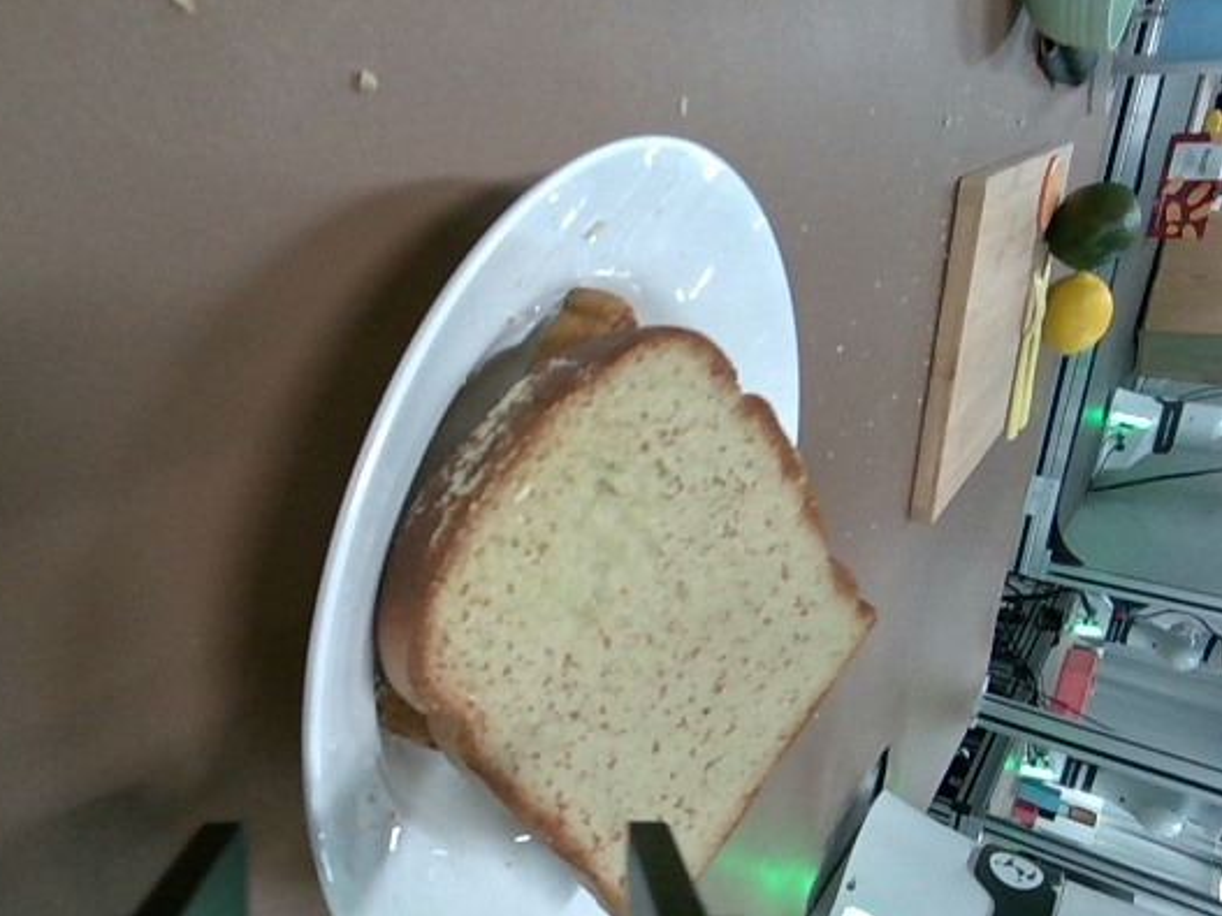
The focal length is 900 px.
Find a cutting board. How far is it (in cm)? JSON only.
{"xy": [998, 249], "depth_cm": 63.4}
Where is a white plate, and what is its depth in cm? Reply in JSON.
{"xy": [455, 910], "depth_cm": 22.7}
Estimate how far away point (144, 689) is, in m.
0.169
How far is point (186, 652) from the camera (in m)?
0.175
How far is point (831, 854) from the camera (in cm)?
70.4
